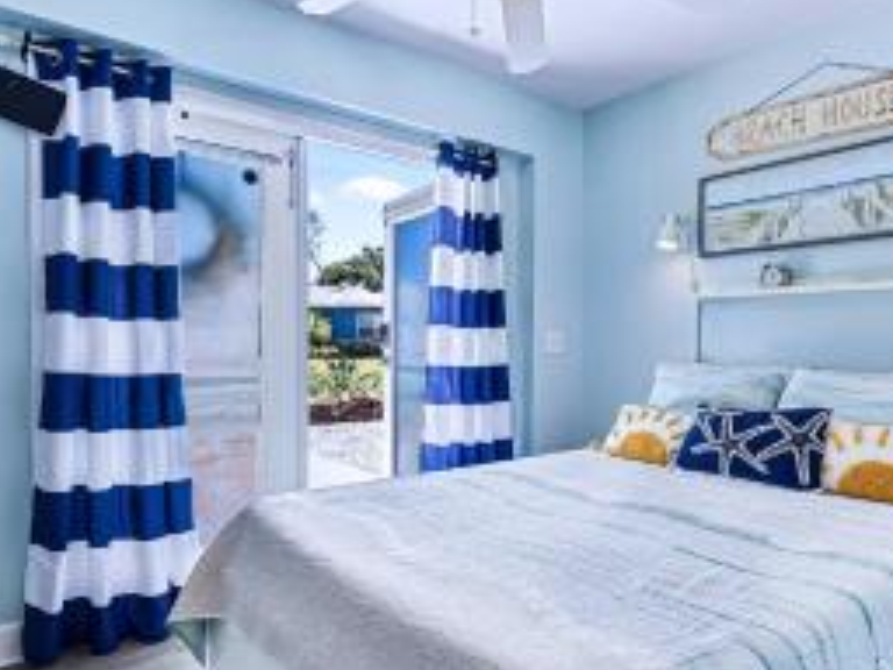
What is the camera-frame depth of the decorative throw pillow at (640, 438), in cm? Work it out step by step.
Edge pixels: (610, 426), (682, 440)
Actual size across the view ≈ 30.4 cm
Apparent size = √((682 − 610)² + (440 − 426)²) = 73 px
Focal length ≈ 680 px
Distance = focal length × actual size ÷ apparent size = 680 × 30.4 ÷ 73 = 283.2 cm
